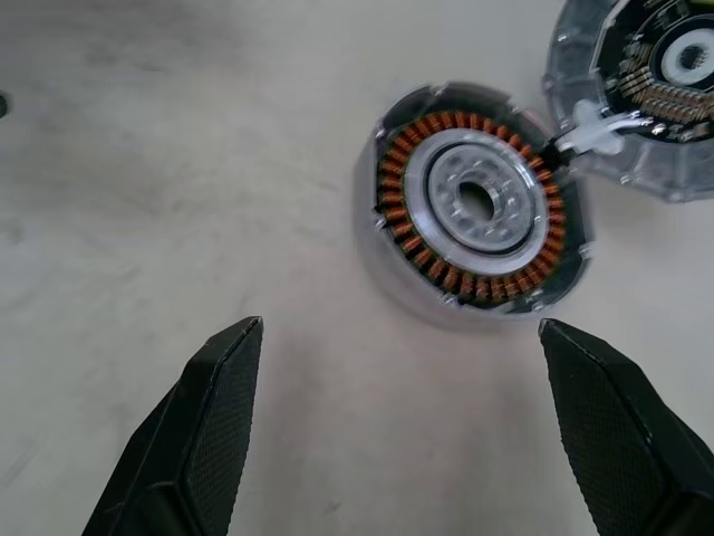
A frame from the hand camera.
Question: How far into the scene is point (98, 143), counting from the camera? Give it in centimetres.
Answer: 15.0

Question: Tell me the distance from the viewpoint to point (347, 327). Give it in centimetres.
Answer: 15.4

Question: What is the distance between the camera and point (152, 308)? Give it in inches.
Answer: 5.4

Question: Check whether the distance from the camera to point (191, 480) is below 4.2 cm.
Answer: No

